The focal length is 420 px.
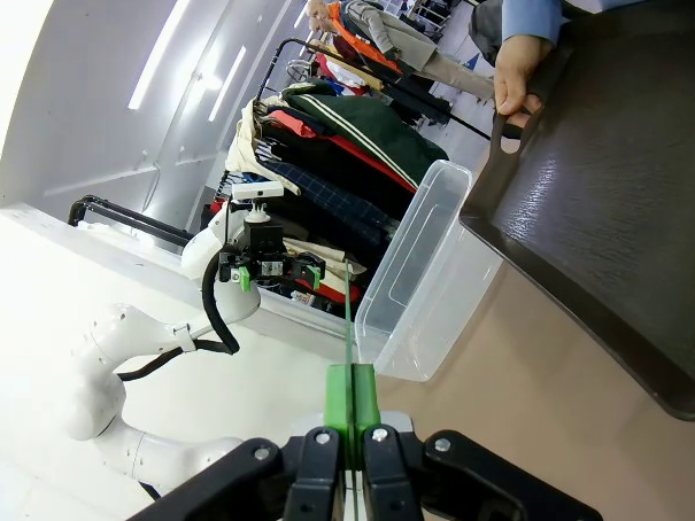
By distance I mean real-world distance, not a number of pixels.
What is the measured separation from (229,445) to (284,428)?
122.6cm

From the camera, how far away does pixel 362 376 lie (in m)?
0.141

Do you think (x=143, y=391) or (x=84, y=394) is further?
(x=143, y=391)

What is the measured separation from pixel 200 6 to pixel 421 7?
477.2 cm

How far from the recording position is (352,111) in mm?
1595

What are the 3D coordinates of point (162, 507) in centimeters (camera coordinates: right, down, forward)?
(-4.4, 5.9, 7.9)

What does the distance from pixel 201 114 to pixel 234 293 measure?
445.6 centimetres

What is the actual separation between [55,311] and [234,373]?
0.970 m

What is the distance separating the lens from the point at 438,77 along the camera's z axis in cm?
290.1

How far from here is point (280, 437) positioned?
6.400 feet

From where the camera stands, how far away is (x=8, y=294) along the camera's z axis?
163.3 centimetres

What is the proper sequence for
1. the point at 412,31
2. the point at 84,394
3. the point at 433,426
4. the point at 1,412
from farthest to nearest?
the point at 412,31 → the point at 1,412 → the point at 84,394 → the point at 433,426

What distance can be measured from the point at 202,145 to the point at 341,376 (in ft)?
18.247

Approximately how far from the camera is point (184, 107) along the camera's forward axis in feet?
12.534

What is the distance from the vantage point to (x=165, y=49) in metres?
2.775

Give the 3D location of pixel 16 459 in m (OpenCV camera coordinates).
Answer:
(-2.311, 1.367, 1.955)

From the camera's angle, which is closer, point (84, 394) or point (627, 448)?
point (627, 448)

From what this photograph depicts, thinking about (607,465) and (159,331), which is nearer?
(607,465)

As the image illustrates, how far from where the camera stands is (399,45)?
2715 millimetres

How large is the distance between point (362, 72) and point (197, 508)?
345.6 centimetres

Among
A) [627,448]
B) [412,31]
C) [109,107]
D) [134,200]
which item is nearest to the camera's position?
[627,448]

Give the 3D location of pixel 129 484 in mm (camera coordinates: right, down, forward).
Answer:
(-1339, 1365, 2018)

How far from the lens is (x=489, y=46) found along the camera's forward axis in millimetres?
1643
